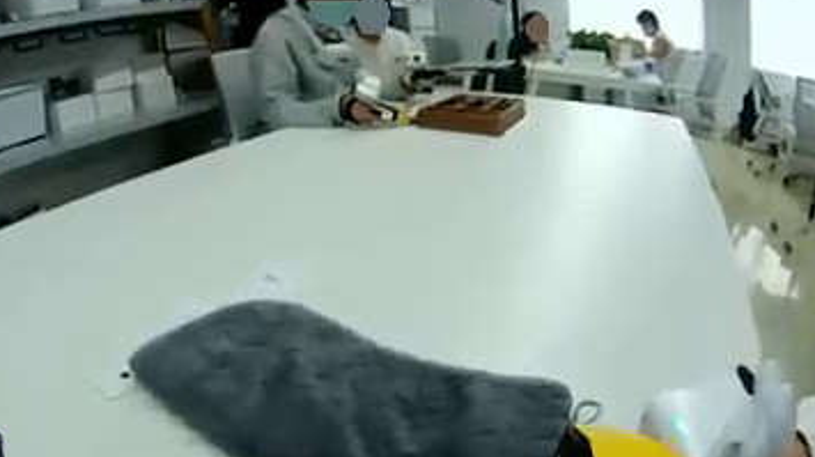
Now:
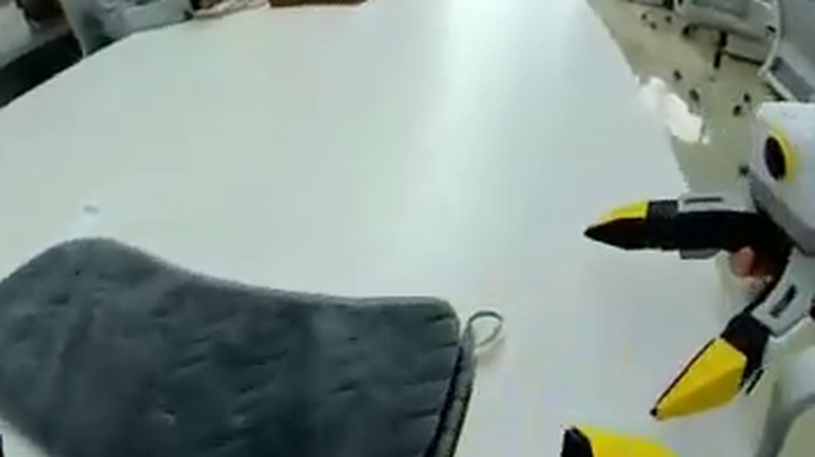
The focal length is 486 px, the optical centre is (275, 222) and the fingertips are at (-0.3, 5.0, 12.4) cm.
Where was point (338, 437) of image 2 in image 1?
out of view
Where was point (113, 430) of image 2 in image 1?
[310, 446]
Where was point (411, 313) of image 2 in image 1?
[541, 390]
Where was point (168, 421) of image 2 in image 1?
[357, 444]
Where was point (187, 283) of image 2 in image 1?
[370, 349]
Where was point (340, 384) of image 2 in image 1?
[483, 432]
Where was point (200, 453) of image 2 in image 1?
out of view
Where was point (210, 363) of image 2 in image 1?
[388, 408]
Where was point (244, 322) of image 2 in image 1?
[416, 383]
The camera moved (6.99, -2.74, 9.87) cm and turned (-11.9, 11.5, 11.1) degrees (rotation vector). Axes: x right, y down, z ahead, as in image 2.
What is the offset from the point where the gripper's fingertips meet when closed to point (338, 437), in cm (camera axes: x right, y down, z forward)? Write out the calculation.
In image 1: out of view, so can't triangulate
Depth by eye: about 21.0 cm
Right of the camera: about 3.0 cm
Down from the camera: about 10.0 cm
From the fingertips = (right, down, depth) - fingertips = (3.0, 10.0, 21.0) - (-0.3, 5.0, 12.4) = (3.3, 5.0, 8.6) cm
If I closed now, would that point be between the fingertips? no
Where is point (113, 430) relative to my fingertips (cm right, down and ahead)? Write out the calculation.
In image 1: (310, 446)
Lens distortion: too large to triangulate
Depth by eye: about 24.4 cm
Right of the camera: about -9.1 cm
Down from the camera: about 11.7 cm
From the fingertips = (right, down, depth) - fingertips = (-9.1, 11.7, 24.4) - (-0.3, 5.0, 12.4) = (-8.8, 6.7, 12.0) cm
If I closed now, would that point be between the fingertips? no
